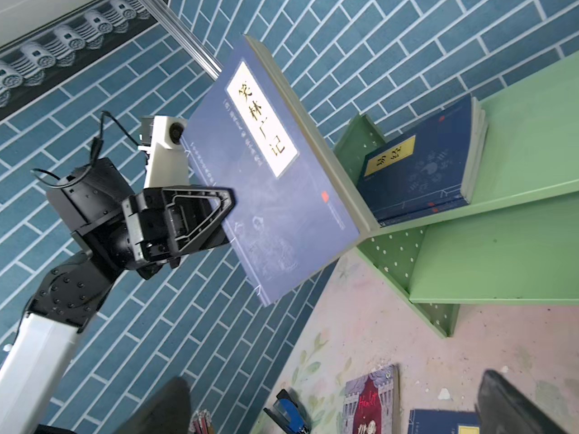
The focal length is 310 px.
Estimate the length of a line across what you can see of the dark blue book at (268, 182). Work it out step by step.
Actual span ≈ 18.2 cm
Endpoints: (209, 89), (322, 267)
Span in pixels = √((322 - 209)² + (267 - 89)²) = 211 px
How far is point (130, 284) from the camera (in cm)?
71.6
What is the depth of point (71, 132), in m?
0.699
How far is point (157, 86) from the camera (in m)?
0.826
